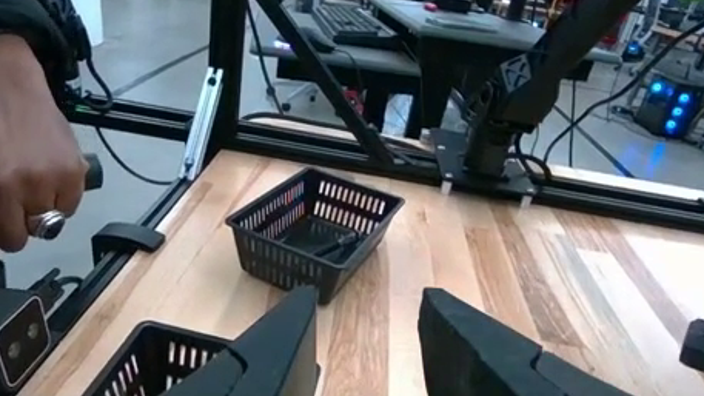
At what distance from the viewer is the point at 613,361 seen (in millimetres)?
422

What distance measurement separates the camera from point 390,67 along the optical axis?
42.30 inches

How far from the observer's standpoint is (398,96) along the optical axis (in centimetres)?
117.9

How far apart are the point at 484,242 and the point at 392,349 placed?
0.750 ft

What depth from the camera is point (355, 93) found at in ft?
3.73

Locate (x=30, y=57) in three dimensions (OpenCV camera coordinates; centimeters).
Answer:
(-21.5, -9.4, 32.4)

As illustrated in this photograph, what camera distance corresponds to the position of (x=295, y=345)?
0.07m

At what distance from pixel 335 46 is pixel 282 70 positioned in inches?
5.47

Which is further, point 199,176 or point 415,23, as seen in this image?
point 415,23

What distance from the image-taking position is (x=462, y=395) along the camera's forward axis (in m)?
0.08

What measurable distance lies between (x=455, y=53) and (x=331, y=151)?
1.615 ft

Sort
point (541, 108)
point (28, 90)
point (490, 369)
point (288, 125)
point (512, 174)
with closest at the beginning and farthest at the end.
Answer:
1. point (490, 369)
2. point (28, 90)
3. point (541, 108)
4. point (512, 174)
5. point (288, 125)

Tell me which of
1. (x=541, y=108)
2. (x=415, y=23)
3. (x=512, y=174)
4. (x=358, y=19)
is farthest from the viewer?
(x=358, y=19)

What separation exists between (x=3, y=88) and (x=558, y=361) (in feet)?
1.16

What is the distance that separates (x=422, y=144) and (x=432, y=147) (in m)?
0.03

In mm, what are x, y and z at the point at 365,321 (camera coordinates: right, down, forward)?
(11, 102, 412)

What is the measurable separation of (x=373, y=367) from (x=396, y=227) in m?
0.23

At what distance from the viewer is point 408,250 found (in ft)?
1.74

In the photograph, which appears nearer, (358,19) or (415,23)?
(415,23)

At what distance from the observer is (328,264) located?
1.266 feet

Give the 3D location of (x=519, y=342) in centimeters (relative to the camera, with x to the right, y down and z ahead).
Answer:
(2.6, 2.2, 7.7)

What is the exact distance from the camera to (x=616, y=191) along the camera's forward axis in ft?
2.46

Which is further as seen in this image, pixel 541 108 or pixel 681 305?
pixel 541 108
